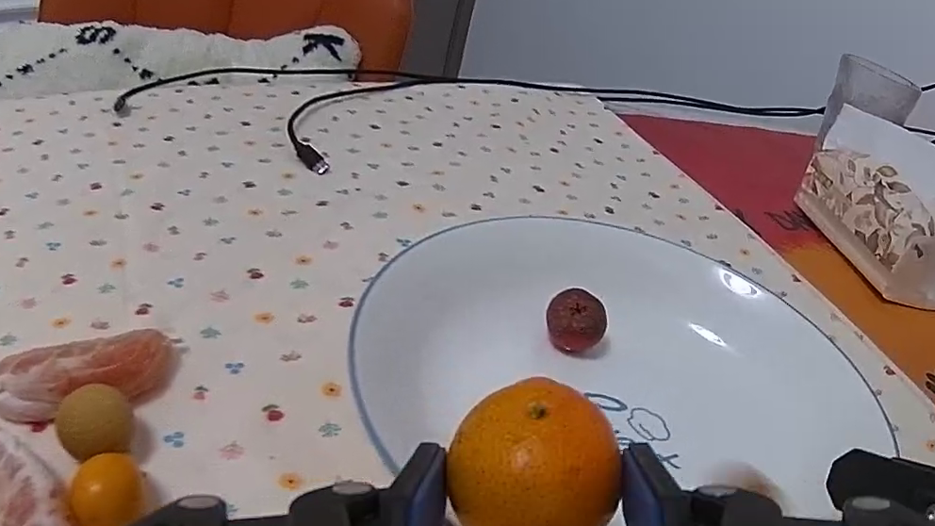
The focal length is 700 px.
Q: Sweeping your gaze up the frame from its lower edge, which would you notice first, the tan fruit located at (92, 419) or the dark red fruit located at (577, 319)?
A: the tan fruit
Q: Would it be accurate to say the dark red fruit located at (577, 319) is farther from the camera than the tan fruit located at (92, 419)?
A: yes
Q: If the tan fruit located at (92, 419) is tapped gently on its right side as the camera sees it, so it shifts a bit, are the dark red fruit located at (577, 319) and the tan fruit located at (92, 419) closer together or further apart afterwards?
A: further apart
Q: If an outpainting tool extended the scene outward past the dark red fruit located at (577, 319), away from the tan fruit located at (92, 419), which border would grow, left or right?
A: right
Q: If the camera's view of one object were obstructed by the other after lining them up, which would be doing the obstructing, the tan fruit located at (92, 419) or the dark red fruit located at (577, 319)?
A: the tan fruit
